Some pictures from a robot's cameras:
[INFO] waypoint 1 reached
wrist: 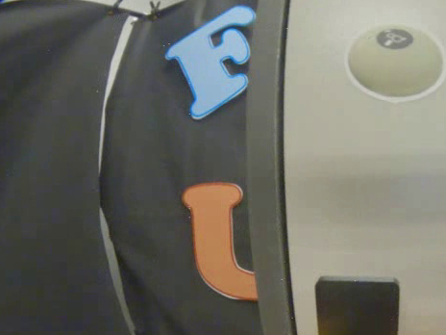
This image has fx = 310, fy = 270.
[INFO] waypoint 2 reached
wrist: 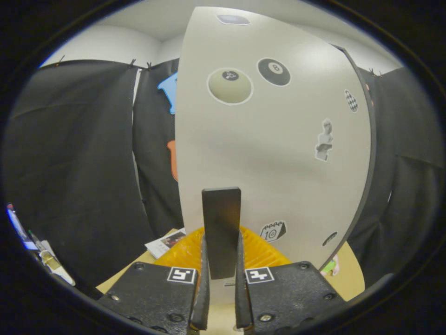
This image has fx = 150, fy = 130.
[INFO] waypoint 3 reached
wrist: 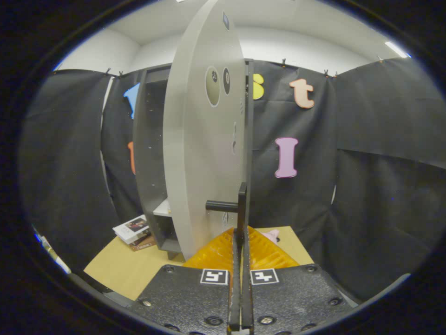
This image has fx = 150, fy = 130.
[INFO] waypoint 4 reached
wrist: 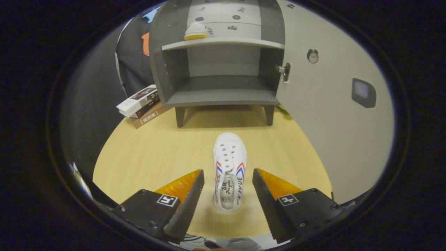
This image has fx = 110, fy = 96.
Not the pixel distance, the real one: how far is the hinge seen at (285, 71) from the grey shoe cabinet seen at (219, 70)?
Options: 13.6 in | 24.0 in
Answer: 13.6 in
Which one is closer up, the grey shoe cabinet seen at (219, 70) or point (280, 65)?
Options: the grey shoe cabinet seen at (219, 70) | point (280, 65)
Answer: point (280, 65)
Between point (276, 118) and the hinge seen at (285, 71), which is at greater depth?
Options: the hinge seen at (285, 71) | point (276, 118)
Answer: point (276, 118)
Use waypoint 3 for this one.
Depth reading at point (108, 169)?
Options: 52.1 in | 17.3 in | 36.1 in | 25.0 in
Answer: 36.1 in
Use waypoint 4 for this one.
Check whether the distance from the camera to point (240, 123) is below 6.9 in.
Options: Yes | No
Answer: No
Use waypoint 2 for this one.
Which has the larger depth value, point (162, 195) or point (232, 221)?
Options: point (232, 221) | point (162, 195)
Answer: point (162, 195)
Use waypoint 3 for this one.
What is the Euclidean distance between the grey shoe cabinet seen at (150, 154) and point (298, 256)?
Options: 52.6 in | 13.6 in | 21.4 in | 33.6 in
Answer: 33.6 in
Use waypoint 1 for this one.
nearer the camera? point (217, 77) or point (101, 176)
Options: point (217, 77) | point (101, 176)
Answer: point (217, 77)
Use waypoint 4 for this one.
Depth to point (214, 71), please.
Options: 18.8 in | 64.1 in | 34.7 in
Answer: 18.8 in
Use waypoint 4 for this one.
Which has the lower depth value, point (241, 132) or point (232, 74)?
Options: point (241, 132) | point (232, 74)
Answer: point (241, 132)
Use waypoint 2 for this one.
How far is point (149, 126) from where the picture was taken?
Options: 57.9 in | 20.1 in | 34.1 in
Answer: 34.1 in
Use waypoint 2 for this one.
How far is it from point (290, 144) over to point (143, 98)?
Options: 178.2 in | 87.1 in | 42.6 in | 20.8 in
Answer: 42.6 in
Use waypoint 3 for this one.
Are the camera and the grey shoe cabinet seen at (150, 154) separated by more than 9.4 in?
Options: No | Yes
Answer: Yes
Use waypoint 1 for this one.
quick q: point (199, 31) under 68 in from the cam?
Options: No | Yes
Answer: Yes
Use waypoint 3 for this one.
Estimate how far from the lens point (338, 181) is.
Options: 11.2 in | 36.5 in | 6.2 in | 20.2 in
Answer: 36.5 in
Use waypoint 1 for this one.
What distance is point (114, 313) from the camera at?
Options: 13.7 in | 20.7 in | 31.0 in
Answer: 31.0 in
